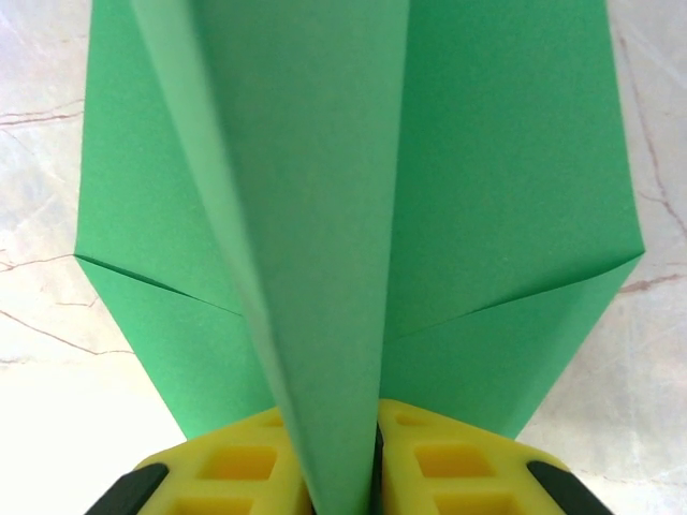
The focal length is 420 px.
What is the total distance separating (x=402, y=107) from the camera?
69mm

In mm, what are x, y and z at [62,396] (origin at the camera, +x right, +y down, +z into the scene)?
(-67, 33, 101)

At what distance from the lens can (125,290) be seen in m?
0.09

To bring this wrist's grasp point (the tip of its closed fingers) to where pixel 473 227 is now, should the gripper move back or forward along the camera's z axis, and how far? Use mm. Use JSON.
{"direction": "back", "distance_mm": 19}

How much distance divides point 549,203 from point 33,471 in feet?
0.46

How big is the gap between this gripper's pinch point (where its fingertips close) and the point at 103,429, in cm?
6.1

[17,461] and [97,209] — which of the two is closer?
[97,209]

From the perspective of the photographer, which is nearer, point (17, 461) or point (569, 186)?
point (569, 186)

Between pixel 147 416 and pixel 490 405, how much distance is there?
0.08 metres

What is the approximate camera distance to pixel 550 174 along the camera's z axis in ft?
0.23

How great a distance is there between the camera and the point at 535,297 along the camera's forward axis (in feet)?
0.25

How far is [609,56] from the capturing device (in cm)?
6.4

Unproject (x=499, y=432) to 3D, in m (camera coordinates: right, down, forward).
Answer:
(0.033, 0.036, 0.087)

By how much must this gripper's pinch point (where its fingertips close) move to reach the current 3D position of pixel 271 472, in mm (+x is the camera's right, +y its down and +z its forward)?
(-11, -5, -34)

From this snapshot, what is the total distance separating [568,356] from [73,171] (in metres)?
0.10

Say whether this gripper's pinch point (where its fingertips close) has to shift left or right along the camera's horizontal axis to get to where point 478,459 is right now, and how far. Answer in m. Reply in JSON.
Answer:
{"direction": "right", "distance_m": 0.020}

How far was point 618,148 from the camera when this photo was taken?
0.222 feet

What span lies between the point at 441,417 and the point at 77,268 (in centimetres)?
8.0

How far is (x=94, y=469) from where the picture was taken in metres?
0.11

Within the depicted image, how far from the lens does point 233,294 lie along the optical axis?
0.08 metres

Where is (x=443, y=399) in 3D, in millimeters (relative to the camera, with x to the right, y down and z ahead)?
(21, 29, 85)

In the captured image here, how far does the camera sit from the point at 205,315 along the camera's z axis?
0.09 m

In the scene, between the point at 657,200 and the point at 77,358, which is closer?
the point at 657,200

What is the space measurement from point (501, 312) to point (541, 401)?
2.3cm

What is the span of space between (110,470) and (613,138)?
0.436ft
